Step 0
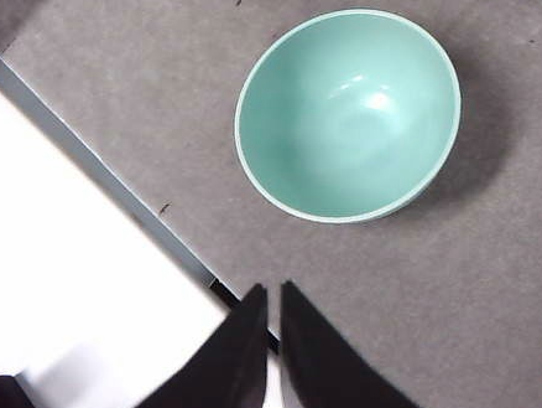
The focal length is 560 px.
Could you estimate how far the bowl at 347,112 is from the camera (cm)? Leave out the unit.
34.4
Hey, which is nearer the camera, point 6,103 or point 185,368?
point 185,368
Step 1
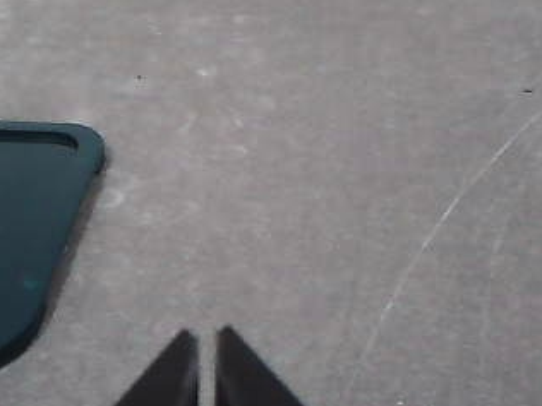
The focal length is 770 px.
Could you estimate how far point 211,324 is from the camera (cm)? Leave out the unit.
29.1
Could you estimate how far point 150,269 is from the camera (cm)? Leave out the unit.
31.5
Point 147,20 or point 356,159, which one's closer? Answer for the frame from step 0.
point 356,159
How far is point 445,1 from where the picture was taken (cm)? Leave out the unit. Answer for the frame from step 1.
57.3
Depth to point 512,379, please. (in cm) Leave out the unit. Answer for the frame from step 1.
28.0
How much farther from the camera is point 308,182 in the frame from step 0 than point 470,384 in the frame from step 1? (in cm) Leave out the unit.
5.3
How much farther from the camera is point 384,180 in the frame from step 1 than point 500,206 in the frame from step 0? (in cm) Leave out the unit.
7.3
